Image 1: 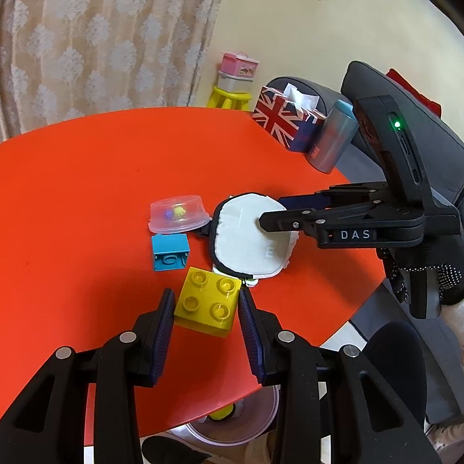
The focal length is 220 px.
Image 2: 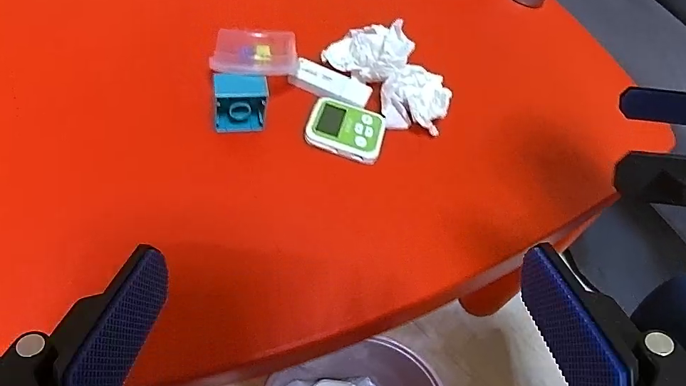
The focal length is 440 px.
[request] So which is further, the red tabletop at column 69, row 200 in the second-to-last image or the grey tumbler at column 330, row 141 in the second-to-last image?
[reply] grey tumbler
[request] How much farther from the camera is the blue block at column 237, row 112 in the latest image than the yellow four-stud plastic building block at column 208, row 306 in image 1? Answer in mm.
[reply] 146
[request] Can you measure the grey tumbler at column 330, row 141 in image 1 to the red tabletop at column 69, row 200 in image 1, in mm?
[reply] 456
